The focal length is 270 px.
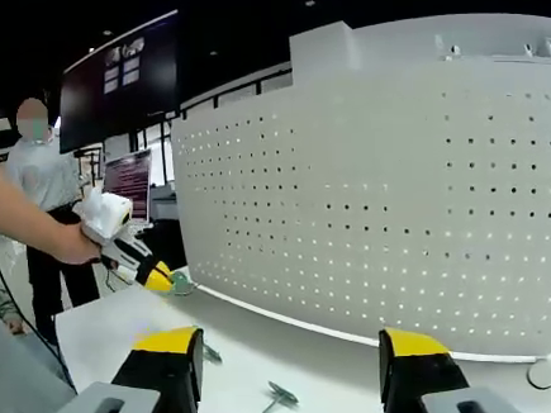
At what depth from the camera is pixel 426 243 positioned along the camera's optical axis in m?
0.28

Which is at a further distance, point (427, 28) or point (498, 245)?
point (427, 28)

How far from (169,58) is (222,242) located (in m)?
0.54

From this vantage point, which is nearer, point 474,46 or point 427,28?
point 474,46

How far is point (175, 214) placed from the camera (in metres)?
2.75

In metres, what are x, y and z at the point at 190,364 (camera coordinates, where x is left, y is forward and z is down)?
(0.030, 0.078, 0.055)

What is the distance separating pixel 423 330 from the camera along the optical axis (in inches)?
11.39

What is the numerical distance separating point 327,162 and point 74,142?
930mm

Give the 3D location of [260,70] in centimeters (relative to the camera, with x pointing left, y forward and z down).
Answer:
(24.9, 373.5, -208.4)

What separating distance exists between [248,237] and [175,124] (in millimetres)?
297

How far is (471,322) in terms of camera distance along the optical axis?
0.808 feet

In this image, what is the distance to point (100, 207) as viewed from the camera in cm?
33.1

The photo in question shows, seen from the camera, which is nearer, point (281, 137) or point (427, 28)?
point (281, 137)

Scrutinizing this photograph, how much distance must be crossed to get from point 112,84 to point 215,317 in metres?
0.76

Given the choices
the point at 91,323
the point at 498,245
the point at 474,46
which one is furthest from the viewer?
the point at 474,46

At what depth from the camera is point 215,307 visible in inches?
19.74

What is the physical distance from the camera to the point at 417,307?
29.2 cm

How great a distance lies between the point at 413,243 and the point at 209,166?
36.4cm

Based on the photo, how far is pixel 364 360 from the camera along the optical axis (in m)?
0.31

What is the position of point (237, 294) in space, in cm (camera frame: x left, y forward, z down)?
(7.5, 50.3, 17.2)

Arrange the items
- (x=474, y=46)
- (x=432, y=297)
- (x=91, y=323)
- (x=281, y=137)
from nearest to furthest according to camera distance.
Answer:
(x=432, y=297), (x=281, y=137), (x=91, y=323), (x=474, y=46)

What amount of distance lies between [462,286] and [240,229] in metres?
0.35

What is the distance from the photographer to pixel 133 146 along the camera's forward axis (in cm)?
85.4
